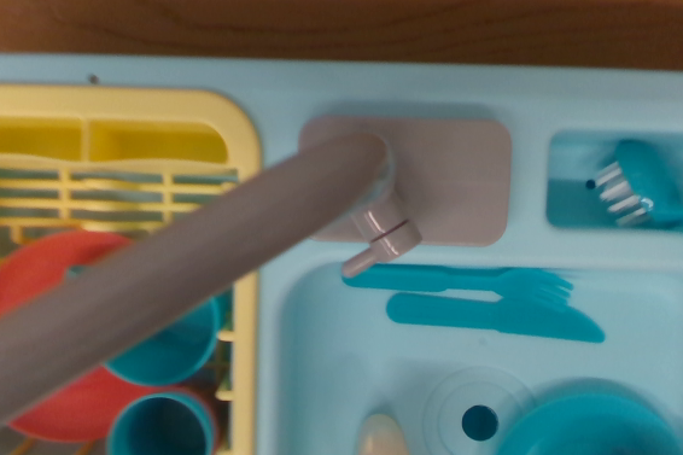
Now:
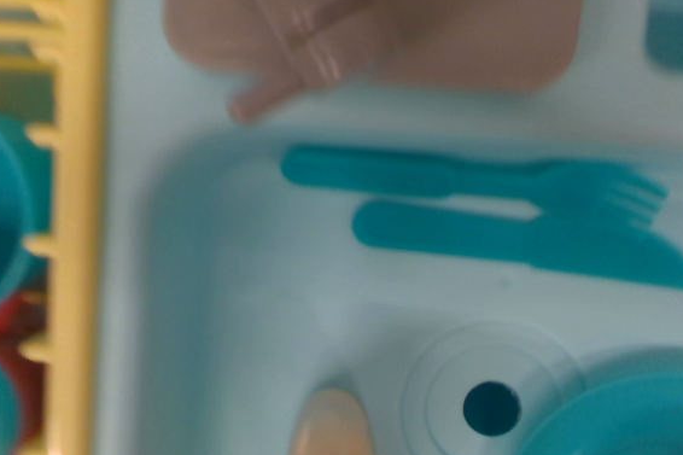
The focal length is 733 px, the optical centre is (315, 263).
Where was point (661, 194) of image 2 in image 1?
[570, 287]
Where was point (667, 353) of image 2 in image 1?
[587, 381]
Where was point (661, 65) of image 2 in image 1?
[553, 227]
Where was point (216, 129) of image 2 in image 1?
[317, 267]
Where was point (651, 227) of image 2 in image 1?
[568, 304]
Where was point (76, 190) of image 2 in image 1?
[247, 305]
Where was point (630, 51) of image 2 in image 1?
[536, 220]
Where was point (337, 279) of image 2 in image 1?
[378, 344]
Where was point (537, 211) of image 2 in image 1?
[499, 297]
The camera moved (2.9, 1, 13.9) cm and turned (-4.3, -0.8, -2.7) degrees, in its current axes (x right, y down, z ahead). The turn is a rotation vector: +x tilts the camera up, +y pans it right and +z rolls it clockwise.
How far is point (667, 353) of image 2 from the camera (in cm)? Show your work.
Match in image 1: (587, 381)
Lens distortion: small
With the camera's turn undone = (587, 381) rotated by (4.3, 0.8, 2.7) degrees = (591, 338)
Shift in x = 591 - 667 = -76 px
Pixels from centre = 591 - 315 = 276 px
Depth = (focal length * move right - pixels from centre * move ahead) / shift = (733 * 2.9 - 276 * 13.9) / (-76) = (2125.7 - 3836.4) / (-76) = -1710.7 / (-76) = 22.5 cm
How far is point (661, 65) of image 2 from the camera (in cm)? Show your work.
Match in image 1: (553, 227)
Lens distortion: small
With the camera's turn undone = (553, 227) rotated by (4.3, 0.8, 2.7) degrees = (569, 183)
Shift in y = 183 - 65 = 118 px
Pixels from centre = 183 - 263 = -80 px
Depth = (focal length * move down - pixels from centre * move ahead) / shift = (733 * 1 - (-80) * 13.9) / 118 = (733 - (-1112)) / 118 = 1845 / 118 = 15.6 cm
